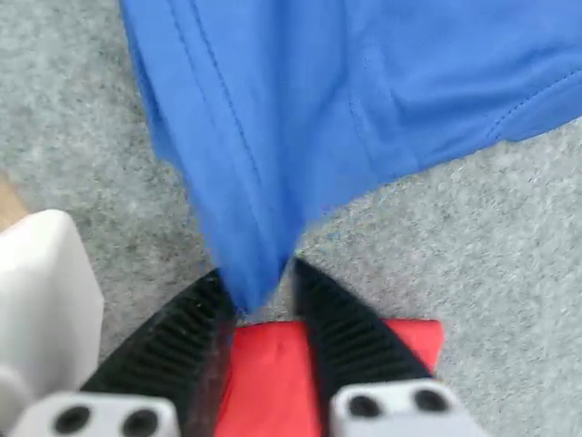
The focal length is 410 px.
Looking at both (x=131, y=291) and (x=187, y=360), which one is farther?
(x=131, y=291)

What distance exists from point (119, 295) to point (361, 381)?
0.132m

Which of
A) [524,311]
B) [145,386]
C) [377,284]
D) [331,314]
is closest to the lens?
[145,386]

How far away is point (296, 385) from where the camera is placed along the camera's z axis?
20.4cm

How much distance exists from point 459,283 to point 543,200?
0.226ft

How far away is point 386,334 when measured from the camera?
9.8 centimetres

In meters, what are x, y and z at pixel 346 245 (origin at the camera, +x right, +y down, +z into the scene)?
(0.031, 0.017, 0.212)

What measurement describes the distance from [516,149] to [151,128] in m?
0.186

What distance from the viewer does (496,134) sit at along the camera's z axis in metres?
0.194

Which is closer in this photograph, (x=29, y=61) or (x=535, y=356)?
(x=29, y=61)

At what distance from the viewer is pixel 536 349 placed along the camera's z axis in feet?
1.031

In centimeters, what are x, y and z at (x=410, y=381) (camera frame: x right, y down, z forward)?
(2.5, 3.3, 8.2)

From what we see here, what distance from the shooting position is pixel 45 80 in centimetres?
14.1

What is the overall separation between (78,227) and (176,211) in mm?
38

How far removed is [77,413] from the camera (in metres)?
0.073

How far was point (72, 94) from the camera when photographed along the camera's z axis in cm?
14.5

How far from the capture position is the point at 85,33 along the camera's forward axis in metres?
0.140

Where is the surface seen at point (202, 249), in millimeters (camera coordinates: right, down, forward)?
(-38, 17, 186)

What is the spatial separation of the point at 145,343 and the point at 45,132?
0.096 metres

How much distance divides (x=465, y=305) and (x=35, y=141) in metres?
0.245

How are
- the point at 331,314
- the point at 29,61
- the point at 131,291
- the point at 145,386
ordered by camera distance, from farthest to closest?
the point at 131,291, the point at 29,61, the point at 331,314, the point at 145,386

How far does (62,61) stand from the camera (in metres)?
0.141

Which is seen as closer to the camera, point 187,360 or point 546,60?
point 187,360
